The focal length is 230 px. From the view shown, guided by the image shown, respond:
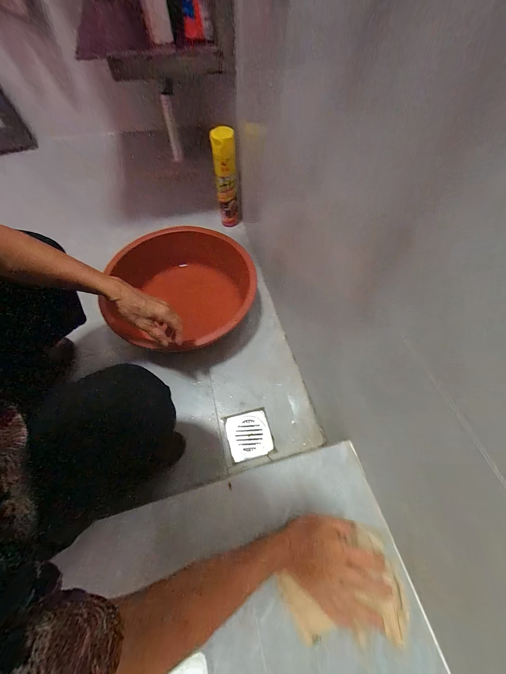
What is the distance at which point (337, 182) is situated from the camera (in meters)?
0.62

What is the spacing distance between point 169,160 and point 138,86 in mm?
214

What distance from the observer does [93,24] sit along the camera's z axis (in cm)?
72.3

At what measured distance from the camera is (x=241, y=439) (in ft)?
1.81

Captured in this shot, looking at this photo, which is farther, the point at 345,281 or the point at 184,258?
the point at 345,281

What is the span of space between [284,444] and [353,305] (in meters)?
0.71

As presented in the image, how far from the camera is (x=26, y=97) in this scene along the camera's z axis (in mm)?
974

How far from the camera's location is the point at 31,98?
3.195 ft

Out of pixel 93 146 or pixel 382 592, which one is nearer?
pixel 382 592

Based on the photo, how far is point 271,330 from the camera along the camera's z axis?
0.66m

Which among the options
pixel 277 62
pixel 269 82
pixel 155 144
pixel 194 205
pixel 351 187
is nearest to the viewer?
pixel 277 62

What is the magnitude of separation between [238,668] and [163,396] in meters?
0.42

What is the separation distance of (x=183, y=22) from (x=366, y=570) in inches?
41.67

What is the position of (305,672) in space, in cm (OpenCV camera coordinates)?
(6.5, 41.5, 28.9)

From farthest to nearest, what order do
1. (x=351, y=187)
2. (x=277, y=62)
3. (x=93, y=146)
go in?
(x=93, y=146), (x=351, y=187), (x=277, y=62)

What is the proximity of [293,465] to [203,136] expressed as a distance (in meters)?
0.86

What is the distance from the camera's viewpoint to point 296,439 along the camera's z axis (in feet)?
1.79

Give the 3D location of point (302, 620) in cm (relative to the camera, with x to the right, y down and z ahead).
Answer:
(6.6, 37.7, 30.9)

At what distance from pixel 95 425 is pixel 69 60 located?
131.9 centimetres

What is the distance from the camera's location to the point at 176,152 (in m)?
0.90

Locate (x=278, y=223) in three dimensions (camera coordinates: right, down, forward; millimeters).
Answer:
(89, -403, 825)

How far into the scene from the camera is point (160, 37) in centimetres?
54.6

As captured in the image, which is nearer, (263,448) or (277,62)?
(277,62)
